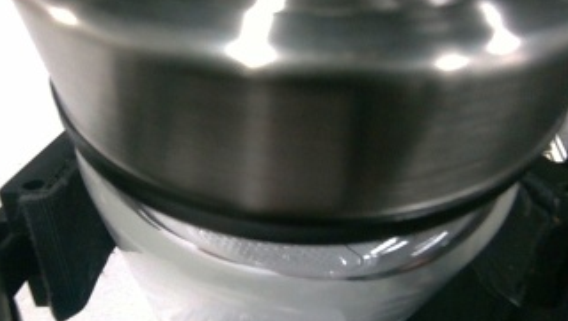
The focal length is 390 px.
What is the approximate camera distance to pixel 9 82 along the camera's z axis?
247 mm

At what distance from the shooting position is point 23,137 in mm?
223

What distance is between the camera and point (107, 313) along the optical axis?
0.170 m

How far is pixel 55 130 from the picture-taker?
0.232 metres

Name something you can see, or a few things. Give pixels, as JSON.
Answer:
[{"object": "lid", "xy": [304, 121]}, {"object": "black ring", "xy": [144, 199]}]
